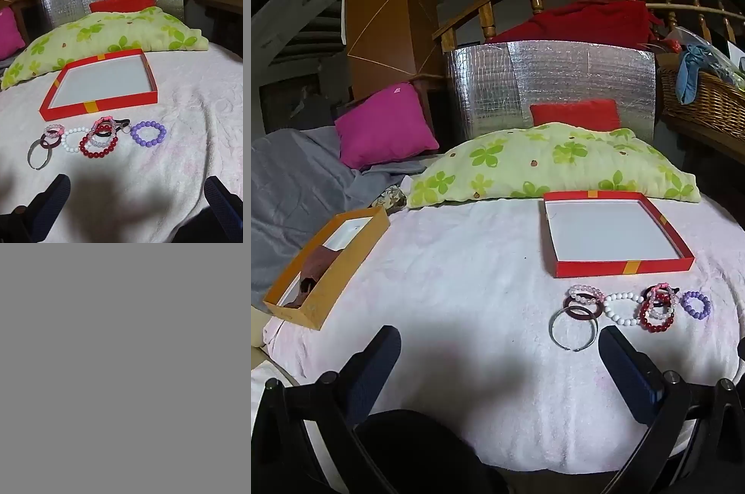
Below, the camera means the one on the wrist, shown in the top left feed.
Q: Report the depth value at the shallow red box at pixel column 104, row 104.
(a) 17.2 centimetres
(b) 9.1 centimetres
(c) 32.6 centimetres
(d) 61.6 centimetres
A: (c) 32.6 centimetres
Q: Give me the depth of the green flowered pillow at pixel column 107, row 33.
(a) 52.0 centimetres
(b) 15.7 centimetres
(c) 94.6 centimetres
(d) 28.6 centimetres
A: (a) 52.0 centimetres
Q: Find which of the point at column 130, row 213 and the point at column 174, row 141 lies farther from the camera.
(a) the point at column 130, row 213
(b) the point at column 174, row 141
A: (b) the point at column 174, row 141
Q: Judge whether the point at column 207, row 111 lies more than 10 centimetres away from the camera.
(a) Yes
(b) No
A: (a) Yes
